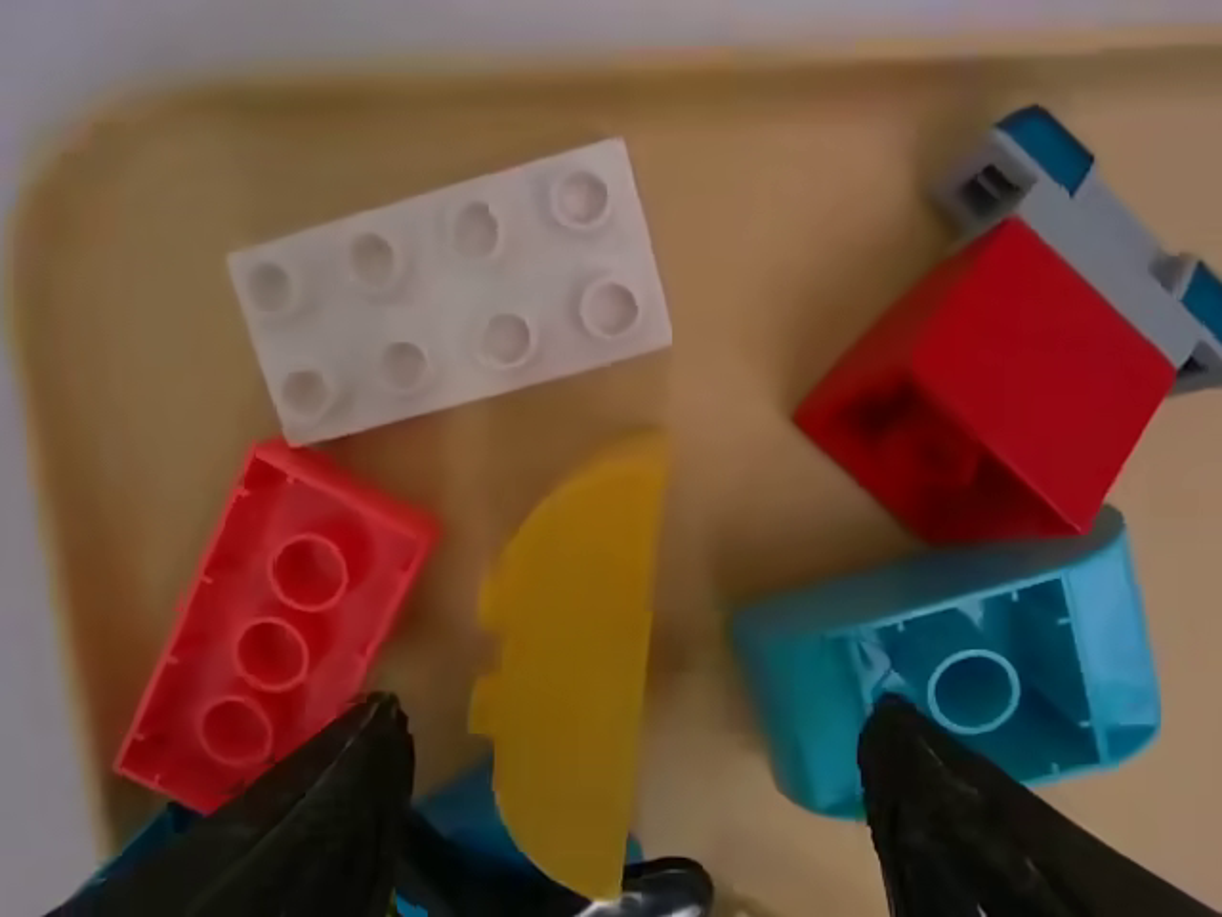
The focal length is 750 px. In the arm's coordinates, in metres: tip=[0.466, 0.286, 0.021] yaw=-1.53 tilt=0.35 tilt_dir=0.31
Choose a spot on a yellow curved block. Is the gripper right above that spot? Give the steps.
Yellow curved block: pixel (583, 652)
Where the gripper would land: (636, 709)
Error right in the image ≈ -0.008 m
Error up in the image ≈ 0.008 m
Image right, in the arm's axes = (cos(yaw), sin(yaw)) = (cos(-1.53), sin(-1.53)) = (0.041, -0.999)
Image up, in the arm's axes = (-sin(yaw), cos(yaw)) = (0.999, 0.041)
Move = error right × image right + error up × image up = -0.008 × (0.041, -0.999) + 0.008 × (0.999, 0.041) = (0.008, 0.008) m
Goal = tip + move = (0.466, 0.286) + (0.008, 0.008) = (0.474, 0.294) m
Distance to move = √(0.008² + 0.008²) = 0.011 m
Lined up (within 0.02 m)? 0.011 < 0.02, so yes
